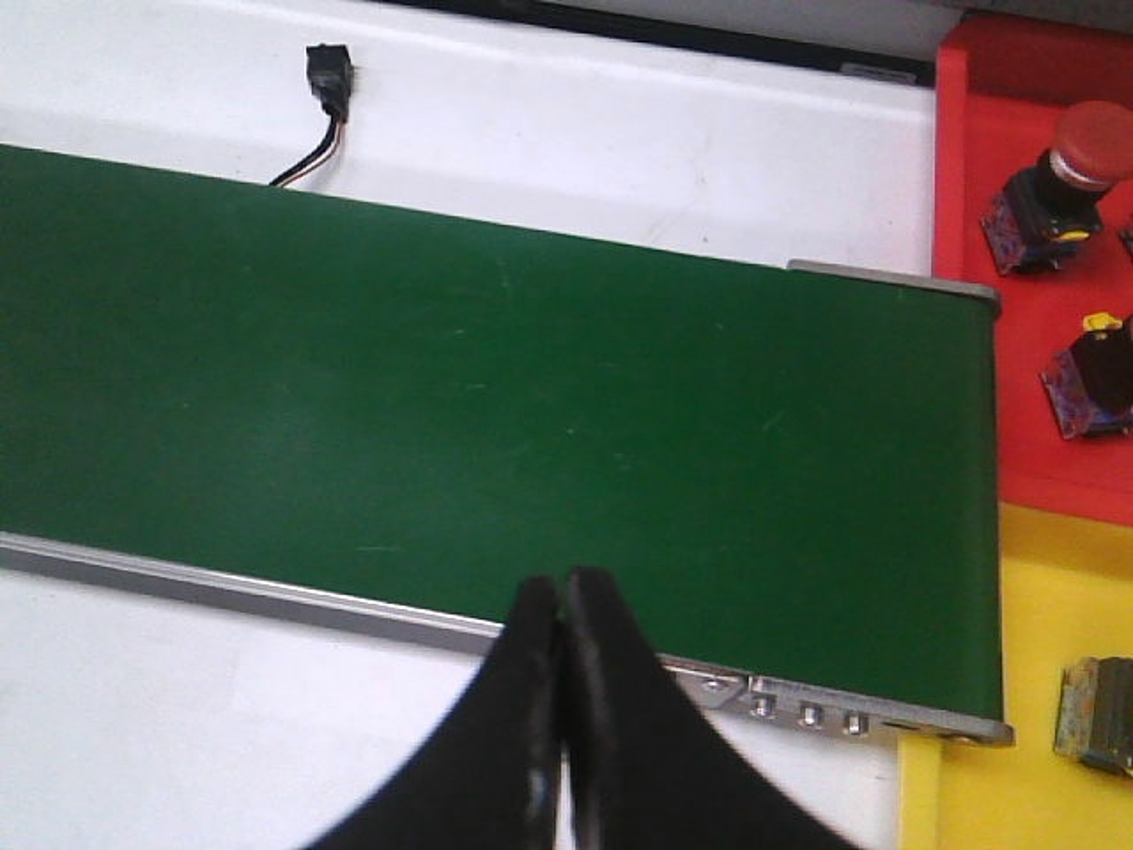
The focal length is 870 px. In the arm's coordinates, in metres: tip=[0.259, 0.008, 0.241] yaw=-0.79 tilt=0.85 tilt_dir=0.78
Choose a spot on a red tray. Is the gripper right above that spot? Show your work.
Red tray: at (1009, 71)
Going straight down, the gripper lands at: (585, 771)
Error right in the picture: about 0.216 m
Error up in the picture: about 0.321 m
Picture right, in the arm's axes = (cos(yaw), sin(yaw)) = (cos(-0.79), sin(-0.79)) = (0.704, -0.710)
Picture up, in the arm's axes = (-sin(yaw), cos(yaw)) = (0.710, 0.704)
Move = error right * picture right + error up * picture up = 0.216 * (0.704, -0.710) + 0.321 * (0.710, 0.704) = (0.380, 0.073) m
New position = tip + move = (0.259, 0.008) + (0.380, 0.073) = (0.639, 0.081) m
Distance to move = sqrt(0.380^2 + 0.073^2) = 0.387 m
Lined up (within 0.02 m)? 0.387 >= 0.02, so no
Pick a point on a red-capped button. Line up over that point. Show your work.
Red-capped button: at (1094, 128)
Going straight down, the gripper lands at: (585, 771)
Error right in the picture: about 0.203 m
Error up in the picture: about 0.228 m
Picture right, in the arm's axes = (cos(yaw), sin(yaw)) = (cos(-0.79), sin(-0.79)) = (0.704, -0.710)
Picture up, in the arm's axes = (-sin(yaw), cos(yaw)) = (0.710, 0.704)
Move = error right * picture right + error up * picture up = 0.203 * (0.704, -0.710) + 0.228 * (0.710, 0.704) = (0.305, 0.016) m
New position = tip + move = (0.259, 0.008) + (0.305, 0.016) = (0.564, 0.024) m
Distance to move = sqrt(0.305^2 + 0.016^2) = 0.305 m
Lined up before moving (within 0.02 m)? 0.305 >= 0.02, so no
